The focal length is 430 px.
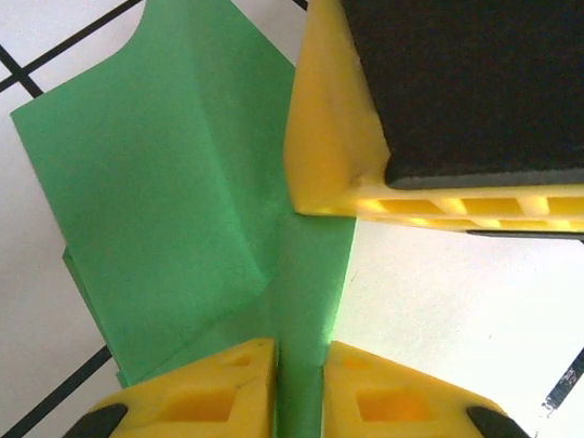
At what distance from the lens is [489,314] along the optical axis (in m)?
0.133

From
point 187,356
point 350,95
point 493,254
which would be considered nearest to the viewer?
point 350,95

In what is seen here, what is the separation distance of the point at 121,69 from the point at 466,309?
14.2cm

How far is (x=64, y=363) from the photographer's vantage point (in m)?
0.124

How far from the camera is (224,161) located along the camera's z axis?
0.136 meters

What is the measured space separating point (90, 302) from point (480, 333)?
11.9 cm

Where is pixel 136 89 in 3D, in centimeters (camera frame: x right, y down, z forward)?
(-5.3, -4.4, 14.4)

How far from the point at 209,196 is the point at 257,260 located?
0.026 m

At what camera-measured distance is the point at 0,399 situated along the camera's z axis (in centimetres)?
12.0

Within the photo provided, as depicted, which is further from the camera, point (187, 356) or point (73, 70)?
point (73, 70)

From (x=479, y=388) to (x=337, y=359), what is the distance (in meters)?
0.069

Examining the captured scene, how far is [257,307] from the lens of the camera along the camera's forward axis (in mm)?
120

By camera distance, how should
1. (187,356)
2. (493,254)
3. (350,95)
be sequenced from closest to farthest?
(350,95) < (187,356) < (493,254)

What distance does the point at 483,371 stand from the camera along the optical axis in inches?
5.04

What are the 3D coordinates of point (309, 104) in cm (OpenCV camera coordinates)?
(0.3, -2.0, 7.4)

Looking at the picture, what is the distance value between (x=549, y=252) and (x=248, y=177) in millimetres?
101

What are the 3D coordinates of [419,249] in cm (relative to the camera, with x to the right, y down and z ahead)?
(4.1, 1.0, 13.9)

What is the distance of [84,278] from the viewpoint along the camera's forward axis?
0.131 metres

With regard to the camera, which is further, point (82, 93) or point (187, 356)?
point (82, 93)

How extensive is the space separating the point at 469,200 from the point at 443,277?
0.081 meters

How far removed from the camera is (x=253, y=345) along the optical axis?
0.087 meters

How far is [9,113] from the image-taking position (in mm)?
148
